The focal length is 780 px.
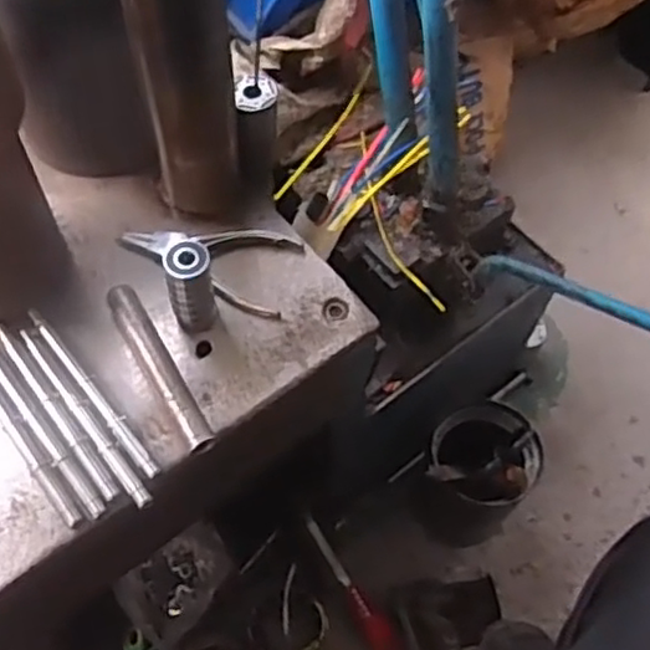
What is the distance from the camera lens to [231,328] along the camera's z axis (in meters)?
0.580

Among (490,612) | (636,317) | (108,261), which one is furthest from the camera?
(490,612)

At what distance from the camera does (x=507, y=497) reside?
32.20 inches

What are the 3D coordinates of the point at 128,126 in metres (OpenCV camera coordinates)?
(-0.151, -0.152, 0.606)

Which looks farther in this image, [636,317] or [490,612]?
[490,612]

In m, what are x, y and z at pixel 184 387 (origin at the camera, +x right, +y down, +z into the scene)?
(-0.098, 0.044, 0.541)

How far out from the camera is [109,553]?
0.608 m

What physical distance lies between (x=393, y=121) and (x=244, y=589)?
1.740 ft

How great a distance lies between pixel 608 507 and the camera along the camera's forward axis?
0.975 meters

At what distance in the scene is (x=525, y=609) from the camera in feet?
2.975

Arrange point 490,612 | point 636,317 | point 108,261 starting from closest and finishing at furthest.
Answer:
point 636,317 → point 108,261 → point 490,612

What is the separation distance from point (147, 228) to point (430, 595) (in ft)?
1.762

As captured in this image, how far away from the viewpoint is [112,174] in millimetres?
644

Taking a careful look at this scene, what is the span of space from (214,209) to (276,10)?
278mm

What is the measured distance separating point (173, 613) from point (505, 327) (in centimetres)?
51.8

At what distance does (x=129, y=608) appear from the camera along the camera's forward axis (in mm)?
806

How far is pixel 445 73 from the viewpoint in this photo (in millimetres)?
600

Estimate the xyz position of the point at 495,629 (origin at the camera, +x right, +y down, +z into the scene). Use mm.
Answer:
(189, 340, 861)

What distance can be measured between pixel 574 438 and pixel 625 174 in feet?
1.550

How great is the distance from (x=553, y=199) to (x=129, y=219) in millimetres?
767

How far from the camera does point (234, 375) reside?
0.561 m

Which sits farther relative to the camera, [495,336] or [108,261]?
[495,336]
